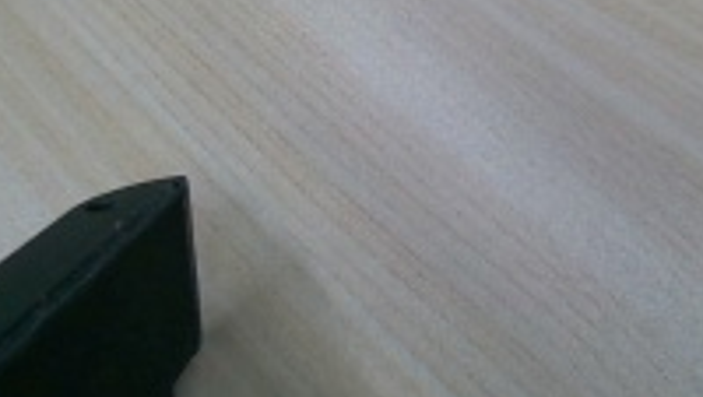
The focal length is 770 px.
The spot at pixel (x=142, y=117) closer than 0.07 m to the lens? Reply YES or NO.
NO

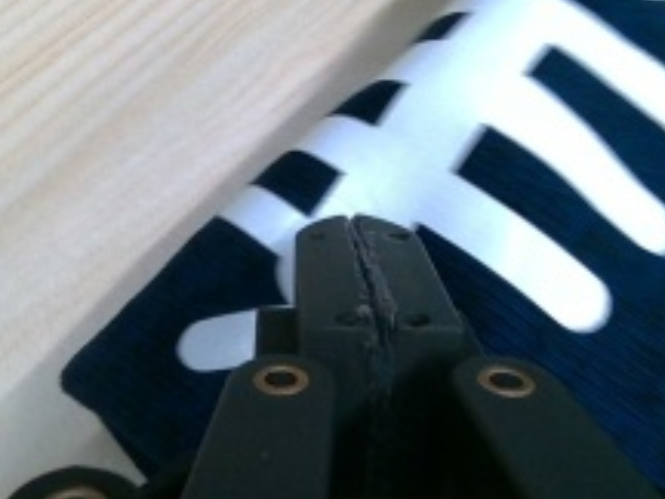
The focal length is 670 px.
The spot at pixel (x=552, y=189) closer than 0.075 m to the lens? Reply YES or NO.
NO

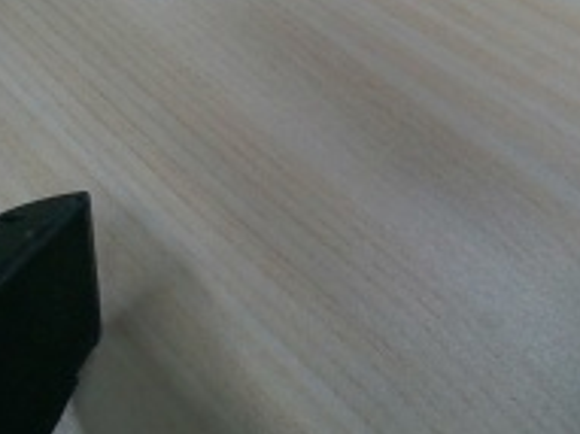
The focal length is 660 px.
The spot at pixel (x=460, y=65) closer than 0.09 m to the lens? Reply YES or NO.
NO

